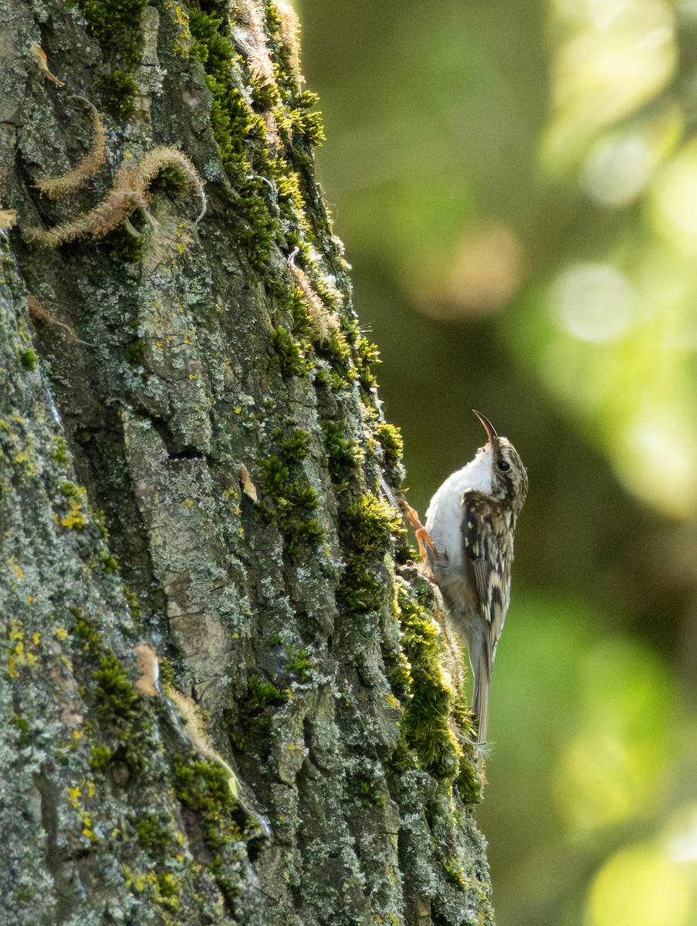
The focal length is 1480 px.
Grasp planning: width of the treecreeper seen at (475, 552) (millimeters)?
34 millimeters.
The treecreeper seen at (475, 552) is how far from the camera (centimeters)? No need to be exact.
55 centimeters.
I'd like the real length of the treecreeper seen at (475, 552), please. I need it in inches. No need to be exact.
5 inches.
